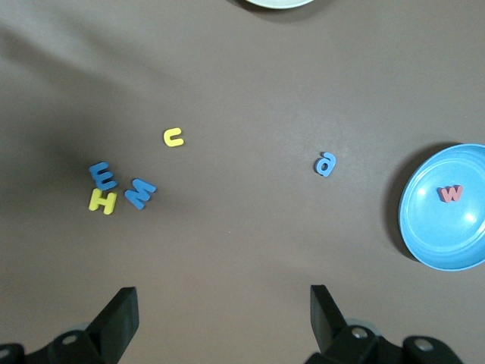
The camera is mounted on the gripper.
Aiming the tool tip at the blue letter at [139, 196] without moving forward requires 13.3cm left and 1.2cm up.
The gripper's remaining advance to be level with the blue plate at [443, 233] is 29.0cm.
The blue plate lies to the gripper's right.
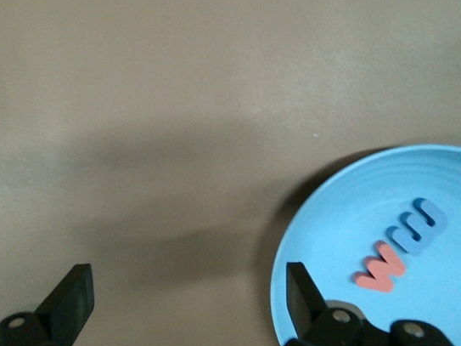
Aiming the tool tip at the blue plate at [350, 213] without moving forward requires 10.9cm right and 0.6cm up.
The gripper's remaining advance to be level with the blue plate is 6.5cm.
